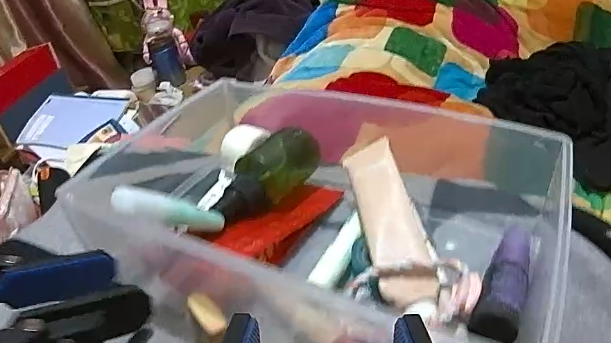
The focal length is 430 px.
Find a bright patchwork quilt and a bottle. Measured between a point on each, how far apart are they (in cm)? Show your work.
Bright patchwork quilt: at (417, 26), depth ≈ 66.4 cm
Bottle: at (286, 158), depth ≈ 26.7 cm
Gap across the image ≈ 34.6 cm
Depth gap = 66.4 − 26.7 = 39.7 cm
Total distance = √(gap across the image² + depth gap²) = √(34.6² + 39.7²) = 52.7 cm
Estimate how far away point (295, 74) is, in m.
0.634
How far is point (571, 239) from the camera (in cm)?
22.0
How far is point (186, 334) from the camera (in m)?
0.209
